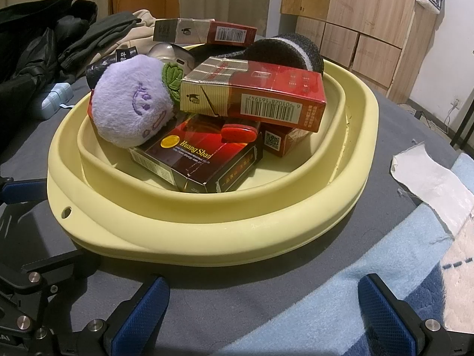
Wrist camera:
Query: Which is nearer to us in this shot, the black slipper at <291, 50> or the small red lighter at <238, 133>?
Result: small red lighter
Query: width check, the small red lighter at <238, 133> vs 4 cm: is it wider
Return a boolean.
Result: False
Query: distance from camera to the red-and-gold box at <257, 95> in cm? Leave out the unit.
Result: 11.9
